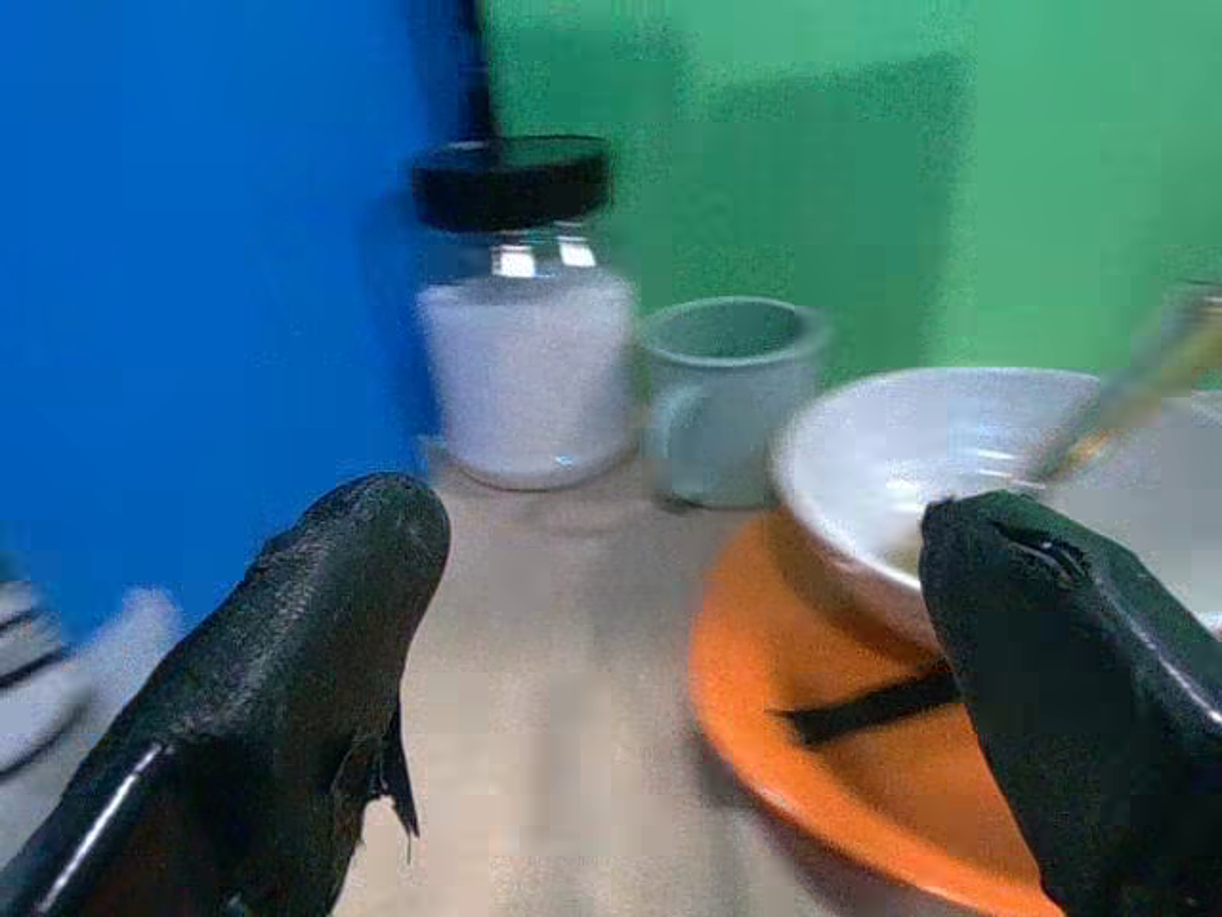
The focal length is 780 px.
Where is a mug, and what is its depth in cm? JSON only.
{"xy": [732, 362], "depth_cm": 33.1}
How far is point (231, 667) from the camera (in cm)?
6.2
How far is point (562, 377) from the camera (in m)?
0.366
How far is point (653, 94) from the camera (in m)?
0.395
